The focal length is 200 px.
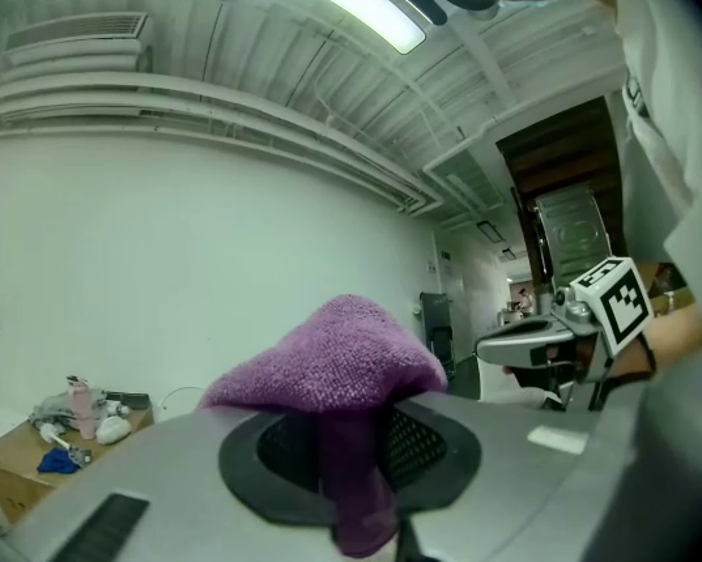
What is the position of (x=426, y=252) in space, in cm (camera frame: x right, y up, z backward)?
(109.3, 40.5, -275.7)

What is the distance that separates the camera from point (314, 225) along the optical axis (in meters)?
1.679

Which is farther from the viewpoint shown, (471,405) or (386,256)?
(386,256)

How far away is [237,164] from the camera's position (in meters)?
1.321

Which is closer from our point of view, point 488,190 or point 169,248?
point 169,248

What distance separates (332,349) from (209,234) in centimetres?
146.6

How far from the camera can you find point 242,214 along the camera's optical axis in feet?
4.285

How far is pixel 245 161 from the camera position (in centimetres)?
136.6

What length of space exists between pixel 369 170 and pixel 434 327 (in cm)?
183.4

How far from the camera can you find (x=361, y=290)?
1869mm

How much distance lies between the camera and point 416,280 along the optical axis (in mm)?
2468

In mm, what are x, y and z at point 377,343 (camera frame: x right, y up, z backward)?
(12, -28, -88)

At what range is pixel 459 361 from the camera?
2923 millimetres

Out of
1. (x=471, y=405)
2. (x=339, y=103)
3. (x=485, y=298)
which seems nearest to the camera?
(x=471, y=405)

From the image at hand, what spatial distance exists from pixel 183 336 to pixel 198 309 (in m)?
0.194

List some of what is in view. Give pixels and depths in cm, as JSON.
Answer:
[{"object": "cloth", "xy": [332, 366], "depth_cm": 8.0}]

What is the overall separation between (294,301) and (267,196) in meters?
0.880

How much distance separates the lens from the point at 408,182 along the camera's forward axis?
207.0 centimetres
